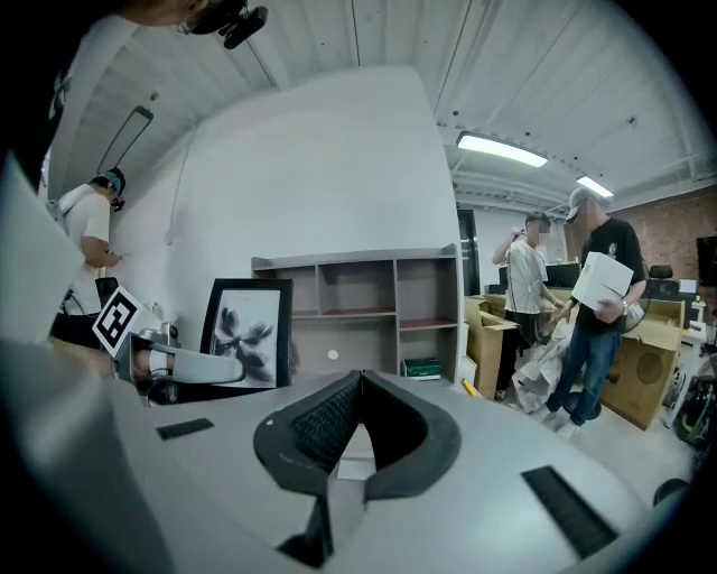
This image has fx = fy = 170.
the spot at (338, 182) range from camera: 77.8 cm
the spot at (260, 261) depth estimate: 73.5 cm
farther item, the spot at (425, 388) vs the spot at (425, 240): the spot at (425, 240)
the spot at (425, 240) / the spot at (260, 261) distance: 78.8 cm
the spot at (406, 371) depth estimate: 69.8 cm
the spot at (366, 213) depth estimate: 77.3 cm
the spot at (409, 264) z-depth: 75.4 cm
